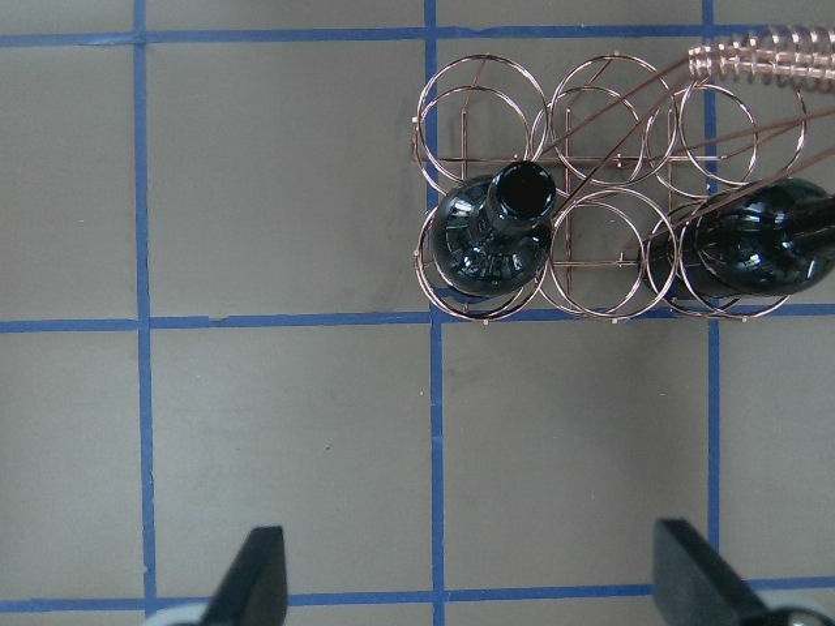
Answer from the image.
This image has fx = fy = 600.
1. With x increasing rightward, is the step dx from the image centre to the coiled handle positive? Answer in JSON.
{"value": "yes"}
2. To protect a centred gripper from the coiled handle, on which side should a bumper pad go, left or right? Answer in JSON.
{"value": "right"}
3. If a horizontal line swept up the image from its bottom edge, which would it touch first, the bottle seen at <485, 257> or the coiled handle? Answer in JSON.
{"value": "the bottle"}
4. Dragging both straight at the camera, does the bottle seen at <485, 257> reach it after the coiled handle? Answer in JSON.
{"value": "yes"}
